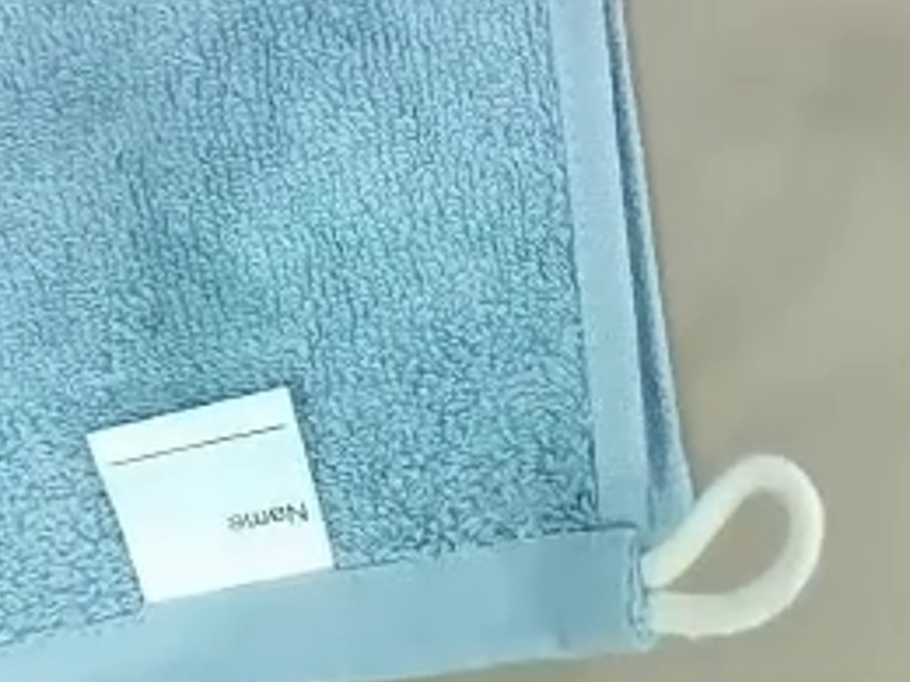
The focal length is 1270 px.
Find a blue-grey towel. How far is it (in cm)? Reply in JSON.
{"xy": [57, 15], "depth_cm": 17.0}
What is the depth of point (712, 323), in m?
0.197
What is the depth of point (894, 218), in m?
0.192
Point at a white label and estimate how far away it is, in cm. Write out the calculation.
Pixel: (215, 494)
Endpoints: (121, 521), (309, 477)
Apparent span = √((309 - 121)² + (521 - 477)²) = 193 px
Physical span ≈ 3.1 cm
Depth = focal length · physical span / apparent span = 1270 · 3.1 / 193 = 20.4 cm
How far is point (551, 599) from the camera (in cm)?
21.0
